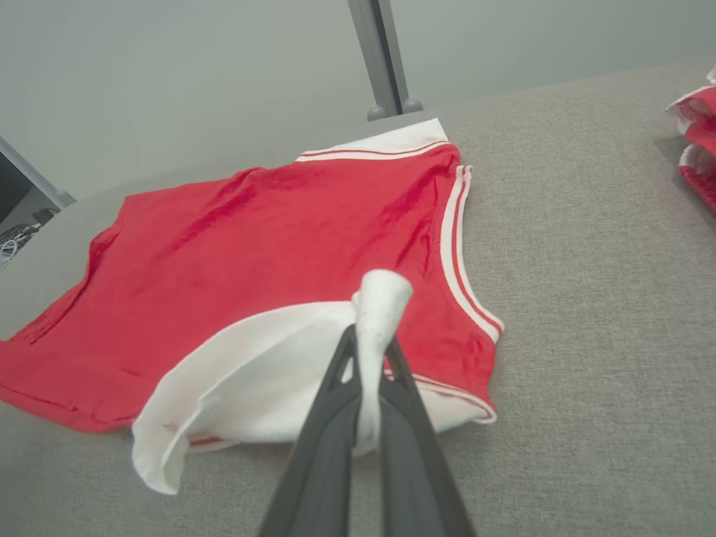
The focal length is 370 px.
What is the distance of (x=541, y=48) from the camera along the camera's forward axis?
645 mm

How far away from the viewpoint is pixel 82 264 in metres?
0.435

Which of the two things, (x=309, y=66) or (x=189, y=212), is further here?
(x=309, y=66)

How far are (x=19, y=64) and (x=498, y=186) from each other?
106.2 cm

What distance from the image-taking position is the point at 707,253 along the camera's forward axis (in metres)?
0.212

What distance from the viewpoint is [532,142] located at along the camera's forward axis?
1.085 ft

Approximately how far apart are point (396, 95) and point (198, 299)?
618mm

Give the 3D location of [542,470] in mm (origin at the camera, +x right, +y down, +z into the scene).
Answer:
(90, 98, 171)

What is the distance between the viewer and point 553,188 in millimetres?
282

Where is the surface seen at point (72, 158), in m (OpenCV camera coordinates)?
(-0.760, -0.292, 0.982)

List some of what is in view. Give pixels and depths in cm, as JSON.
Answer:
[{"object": "garment", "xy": [270, 245], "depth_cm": 31.8}]

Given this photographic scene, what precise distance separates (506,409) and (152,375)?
0.242 meters

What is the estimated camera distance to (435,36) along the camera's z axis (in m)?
0.661

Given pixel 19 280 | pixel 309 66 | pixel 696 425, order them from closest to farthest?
1. pixel 696 425
2. pixel 19 280
3. pixel 309 66

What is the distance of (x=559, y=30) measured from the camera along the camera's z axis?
62.1 centimetres

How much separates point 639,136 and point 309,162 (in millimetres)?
281

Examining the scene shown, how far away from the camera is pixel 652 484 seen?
154 mm
